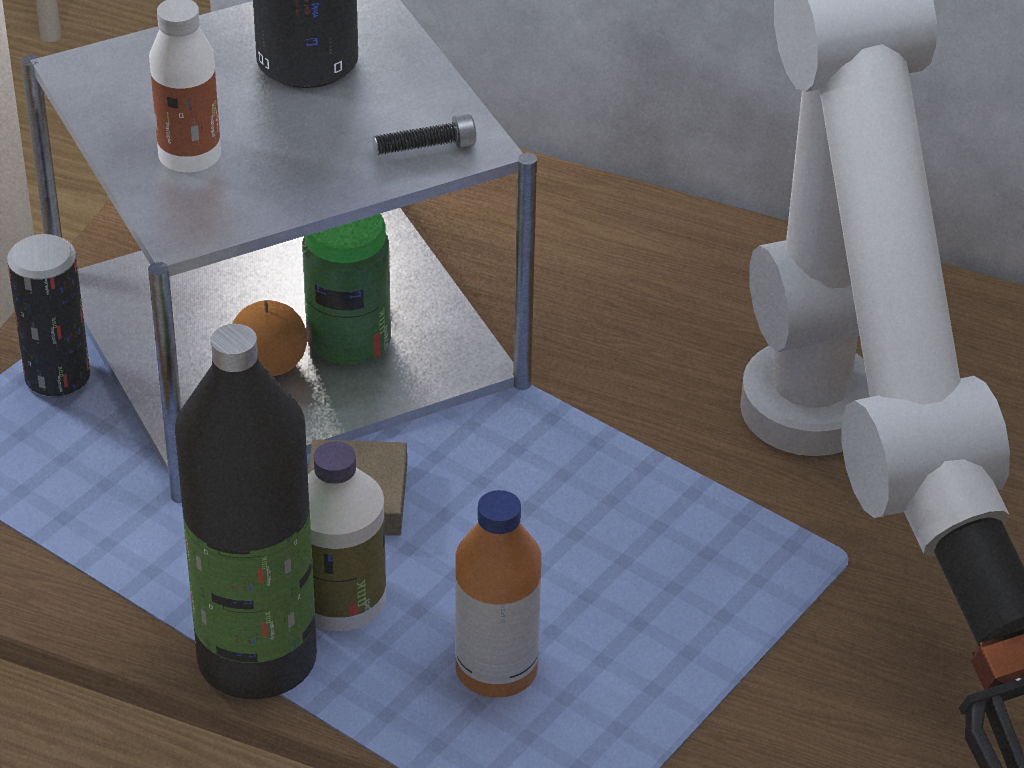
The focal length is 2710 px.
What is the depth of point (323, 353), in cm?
220.1
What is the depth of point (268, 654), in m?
1.932
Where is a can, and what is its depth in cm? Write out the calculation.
Position in the image: (49, 315)
Edges: (16, 320), (82, 311)
Size in the image = sqrt((82 - 16)^2 + (320 - 311)^2) = 67 px
Actual size ≈ 5.1 cm
Distance from the camera = focal length * actual size / size in the image = 2710 * 5.1 / 67 = 206.3 cm
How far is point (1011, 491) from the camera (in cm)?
213.3
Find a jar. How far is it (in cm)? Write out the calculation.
Position in the image: (348, 291)
Edges: (304, 292), (389, 288)
Size in the image = sqrt((389 - 304)^2 + (292 - 288)^2) = 85 px
Actual size ≈ 6.8 cm
Distance from the camera = focal length * actual size / size in the image = 2710 * 6.8 / 85 = 216.8 cm
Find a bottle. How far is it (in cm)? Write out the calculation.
Position in the image: (184, 90)
Edges: (152, 88), (215, 83)
Size in the image = sqrt((215 - 152)^2 + (88 - 83)^2) = 63 px
Actual size ≈ 4.6 cm
Distance from the camera = focal length * actual size / size in the image = 2710 * 4.6 / 63 = 197.9 cm
